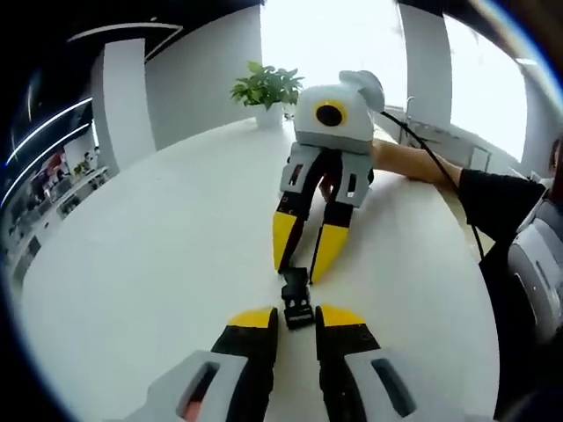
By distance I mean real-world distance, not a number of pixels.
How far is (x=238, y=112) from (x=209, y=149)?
2.111 m

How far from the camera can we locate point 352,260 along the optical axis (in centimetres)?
16.3

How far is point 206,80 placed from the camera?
1.903 metres

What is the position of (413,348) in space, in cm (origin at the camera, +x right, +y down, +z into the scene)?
(8.9, 9.1, 8.9)

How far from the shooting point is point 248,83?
702 millimetres

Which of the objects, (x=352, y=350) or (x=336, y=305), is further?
(x=336, y=305)

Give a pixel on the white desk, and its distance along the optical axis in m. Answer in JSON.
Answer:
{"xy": [132, 264], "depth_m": 0.161}

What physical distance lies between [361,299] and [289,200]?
0.333 ft

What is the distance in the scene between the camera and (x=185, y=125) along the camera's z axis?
2.329 metres

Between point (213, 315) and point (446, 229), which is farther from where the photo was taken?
point (446, 229)

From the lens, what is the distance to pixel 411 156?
259 millimetres

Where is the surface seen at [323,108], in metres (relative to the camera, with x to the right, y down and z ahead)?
(0.027, -0.095, 0.134)

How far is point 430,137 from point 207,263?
241.1cm

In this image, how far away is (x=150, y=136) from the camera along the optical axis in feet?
6.417

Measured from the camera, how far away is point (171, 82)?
1876 mm

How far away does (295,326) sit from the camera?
0.114 meters

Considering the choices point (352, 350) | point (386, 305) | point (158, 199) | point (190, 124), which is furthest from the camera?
point (190, 124)

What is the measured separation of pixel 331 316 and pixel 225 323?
0.260 ft
